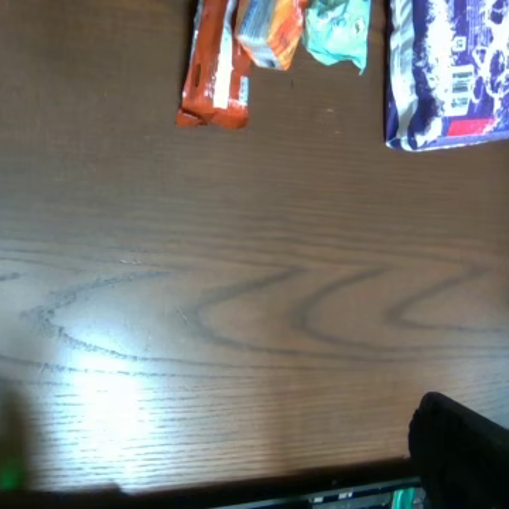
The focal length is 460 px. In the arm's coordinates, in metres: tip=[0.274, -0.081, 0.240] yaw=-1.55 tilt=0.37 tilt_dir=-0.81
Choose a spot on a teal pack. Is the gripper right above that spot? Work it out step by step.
Teal pack: at (335, 30)
Going straight down, the gripper lands at: (91, 230)
Error right in the picture: about 0.157 m
Error up in the picture: about 0.136 m
Picture right, in the arm's axes = (cos(yaw), sin(yaw)) = (cos(-1.55), sin(-1.55)) = (0.021, -1.000)
Picture up, in the arm's axes = (-sin(yaw), cos(yaw)) = (1.000, 0.021)
Move = error right * picture right + error up * picture up = 0.157 * (0.021, -1.000) + 0.136 * (1.000, 0.021) = (0.139, -0.154) m
New position = tip + move = (0.274, -0.081) + (0.139, -0.154) = (0.413, -0.235) m
Length of the move = sqrt(0.139^2 + (-0.154)^2) = 0.207 m
Lined up (within 0.02 m)? 0.207 >= 0.02, so no
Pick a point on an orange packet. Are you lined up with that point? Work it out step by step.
Orange packet: at (217, 85)
Going straight down, the gripper lands at: (91, 230)
Error right in the picture: about 0.082 m
Error up in the picture: about 0.100 m
Picture right, in the arm's axes = (cos(yaw), sin(yaw)) = (cos(-1.55), sin(-1.55)) = (0.021, -1.000)
Picture up, in the arm's axes = (-sin(yaw), cos(yaw)) = (1.000, 0.021)
Move = error right * picture right + error up * picture up = 0.082 * (0.021, -1.000) + 0.100 * (1.000, 0.021) = (0.102, -0.080) m
New position = tip + move = (0.274, -0.081) + (0.102, -0.080) = (0.376, -0.161) m
Length of the move = sqrt(0.102^2 + (-0.080)^2) = 0.130 m
Lined up (within 0.02 m)? 0.130 >= 0.02, so no
